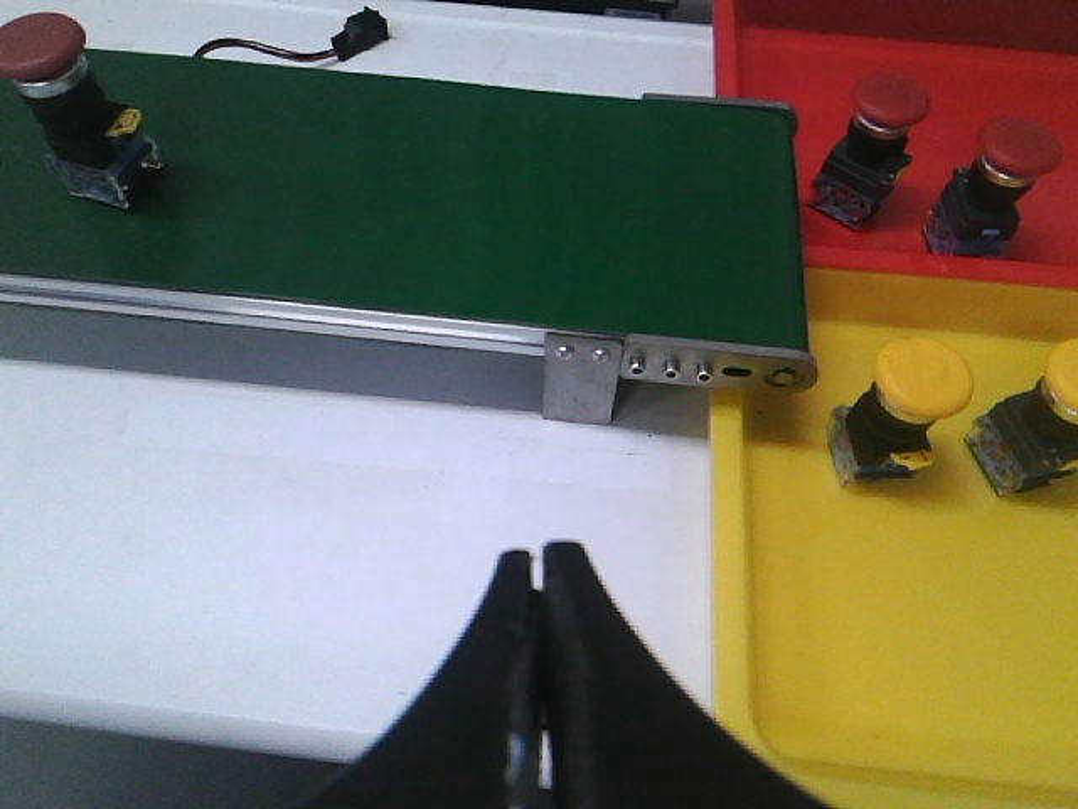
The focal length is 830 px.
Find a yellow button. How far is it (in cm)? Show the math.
Location: (922, 378)
Edges: (923, 337), (923, 422)
Apparent size = 422 - 337 = 85 px
Physical size ~ 3.5 cm
Depth = focal length * physical size / apparent size = 830 * 3.5 / 85 = 34.2 cm
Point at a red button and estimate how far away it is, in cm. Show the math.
Location: (888, 100)
Edges: (854, 101), (928, 101)
Apparent size = 928 - 854 = 74 px
Physical size ~ 3.5 cm
Depth = focal length * physical size / apparent size = 830 * 3.5 / 74 = 39.3 cm
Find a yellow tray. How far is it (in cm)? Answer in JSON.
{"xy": [896, 616], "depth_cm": 35.2}
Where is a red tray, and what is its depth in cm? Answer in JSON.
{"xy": [989, 59], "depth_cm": 55.1}
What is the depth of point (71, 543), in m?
0.37
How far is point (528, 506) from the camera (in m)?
0.38
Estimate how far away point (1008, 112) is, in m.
0.52
